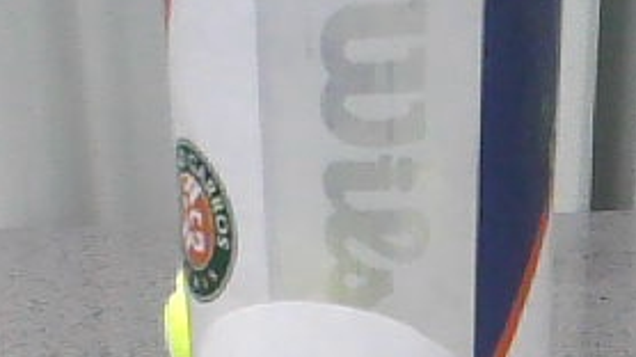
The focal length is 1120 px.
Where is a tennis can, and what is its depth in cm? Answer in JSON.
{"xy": [367, 200], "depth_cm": 18.9}
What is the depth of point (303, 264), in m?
0.195
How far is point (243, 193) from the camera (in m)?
0.195
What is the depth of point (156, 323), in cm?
50.3
